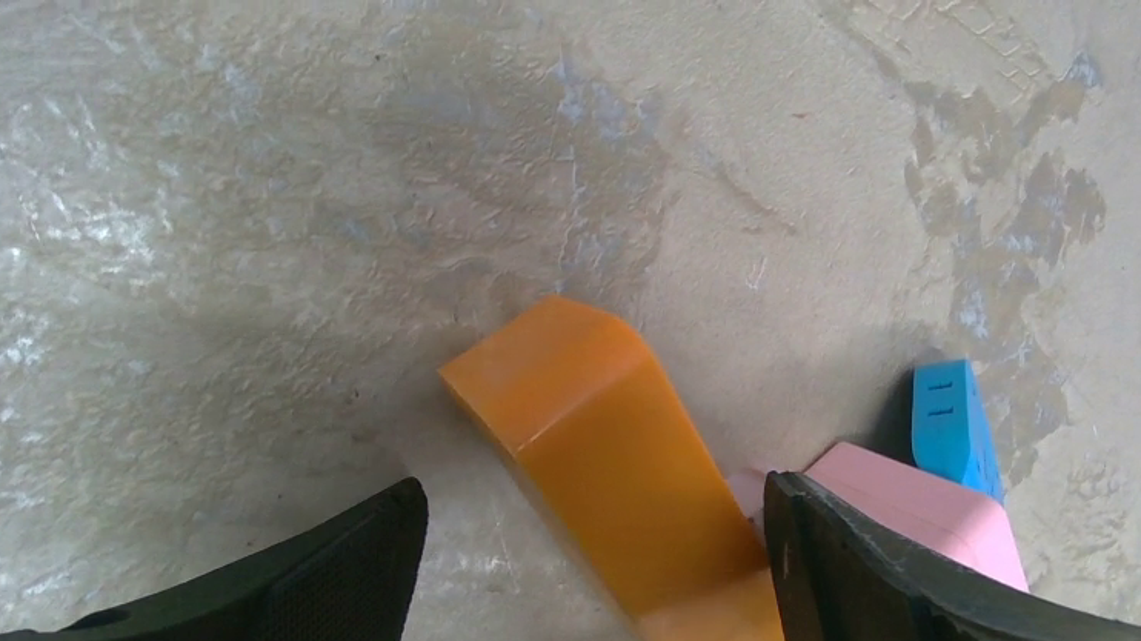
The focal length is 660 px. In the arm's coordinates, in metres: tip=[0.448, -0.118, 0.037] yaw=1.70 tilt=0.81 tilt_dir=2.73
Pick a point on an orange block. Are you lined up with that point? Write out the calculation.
Orange block: at (558, 383)
Spot straight below the gripper: (603, 482)
Gap right in the picture ≈ -0.020 m
Gap up in the picture ≈ 0.028 m
Picture right, in the arm's axes = (cos(yaw), sin(yaw)) = (cos(1.70), sin(1.70)) = (-0.129, 0.992)
Picture up, in the arm's axes = (-sin(yaw), cos(yaw)) = (-0.992, -0.129)
Move = gap right * picture right + gap up * picture up = -0.020 * (-0.129, 0.992) + 0.028 * (-0.992, -0.129) = (-0.025, -0.023) m
Goal = tip + move = (0.448, -0.118) + (-0.025, -0.023) = (0.423, -0.141) m
Length of the move = sqrt((-0.025)^2 + (-0.023)^2) = 0.034 m
Lined up (within 0.02 m)? 0.034 >= 0.02, so no
